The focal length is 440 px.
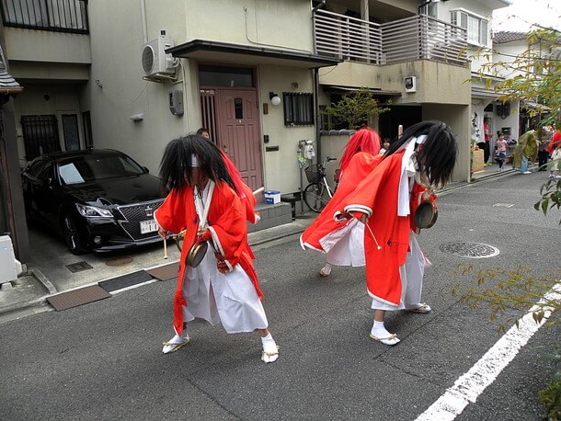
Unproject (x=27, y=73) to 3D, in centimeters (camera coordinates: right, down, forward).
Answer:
(-635, -342, 1100)

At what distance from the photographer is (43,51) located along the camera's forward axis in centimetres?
1084

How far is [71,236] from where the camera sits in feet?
23.6

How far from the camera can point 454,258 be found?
6.29m

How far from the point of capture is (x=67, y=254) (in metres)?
7.33

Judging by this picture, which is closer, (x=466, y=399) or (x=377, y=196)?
(x=466, y=399)

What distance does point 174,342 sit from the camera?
12.6ft

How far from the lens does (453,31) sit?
14.6 metres

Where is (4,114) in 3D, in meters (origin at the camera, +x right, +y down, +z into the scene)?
(-4.02, -1.40, 6.40)

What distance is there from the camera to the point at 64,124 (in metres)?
12.8

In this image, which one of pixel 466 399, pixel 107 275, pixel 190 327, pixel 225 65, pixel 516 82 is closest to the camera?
pixel 516 82

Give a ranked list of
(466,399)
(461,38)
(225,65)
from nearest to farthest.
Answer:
(466,399) < (225,65) < (461,38)

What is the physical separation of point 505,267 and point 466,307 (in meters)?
1.70

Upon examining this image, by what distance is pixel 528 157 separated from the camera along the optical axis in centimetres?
248

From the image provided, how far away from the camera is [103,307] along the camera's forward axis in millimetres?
5112

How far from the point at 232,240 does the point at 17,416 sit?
193 centimetres

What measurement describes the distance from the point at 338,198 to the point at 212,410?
323 centimetres

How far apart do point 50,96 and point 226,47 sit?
746 centimetres

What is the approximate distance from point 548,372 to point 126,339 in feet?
11.7

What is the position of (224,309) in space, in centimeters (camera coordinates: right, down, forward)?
(-44, 78, 348)

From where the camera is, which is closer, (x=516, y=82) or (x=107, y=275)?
(x=516, y=82)

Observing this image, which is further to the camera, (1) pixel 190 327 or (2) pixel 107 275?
(2) pixel 107 275

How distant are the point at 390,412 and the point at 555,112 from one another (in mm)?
2068
